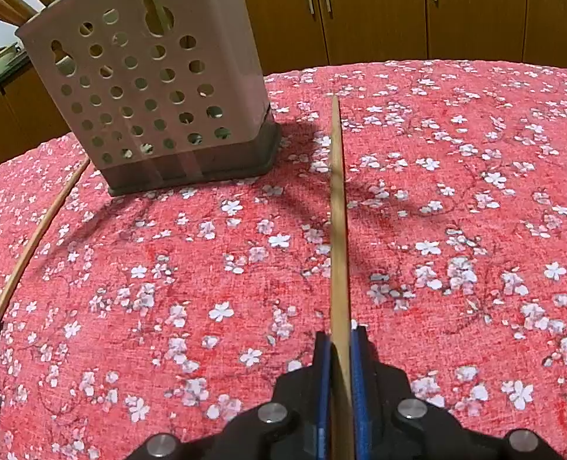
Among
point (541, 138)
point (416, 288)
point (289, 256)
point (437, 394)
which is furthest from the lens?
point (541, 138)

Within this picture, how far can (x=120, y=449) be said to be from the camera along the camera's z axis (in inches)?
4.53

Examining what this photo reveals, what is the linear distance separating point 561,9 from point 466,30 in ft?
1.46

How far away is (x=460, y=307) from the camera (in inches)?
4.85

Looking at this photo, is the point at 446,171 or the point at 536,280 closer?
the point at 536,280

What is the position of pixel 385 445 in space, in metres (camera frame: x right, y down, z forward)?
(0.021, 0.047, 0.066)

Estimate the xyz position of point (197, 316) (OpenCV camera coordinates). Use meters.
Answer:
(-0.038, 0.037, 0.152)

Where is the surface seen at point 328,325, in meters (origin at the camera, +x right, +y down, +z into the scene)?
(0.017, 0.037, 0.133)

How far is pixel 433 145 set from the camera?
0.20m

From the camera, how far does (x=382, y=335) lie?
0.12 metres

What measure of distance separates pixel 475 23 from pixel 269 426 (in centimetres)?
144.4

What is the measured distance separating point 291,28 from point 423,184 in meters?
1.20

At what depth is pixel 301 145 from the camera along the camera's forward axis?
225 millimetres

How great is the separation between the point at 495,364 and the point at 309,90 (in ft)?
0.81

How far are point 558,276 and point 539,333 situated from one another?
31 millimetres

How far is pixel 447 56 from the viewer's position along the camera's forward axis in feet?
3.79

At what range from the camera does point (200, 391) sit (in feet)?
0.42

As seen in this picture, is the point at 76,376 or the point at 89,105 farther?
the point at 89,105

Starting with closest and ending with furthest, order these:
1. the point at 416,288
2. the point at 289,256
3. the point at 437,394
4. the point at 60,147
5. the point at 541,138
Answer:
the point at 437,394, the point at 416,288, the point at 289,256, the point at 541,138, the point at 60,147

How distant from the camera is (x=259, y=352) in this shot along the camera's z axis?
13.3 cm

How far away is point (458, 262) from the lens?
137 mm

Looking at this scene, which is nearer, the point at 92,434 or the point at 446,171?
the point at 92,434

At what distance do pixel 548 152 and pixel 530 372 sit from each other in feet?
0.48
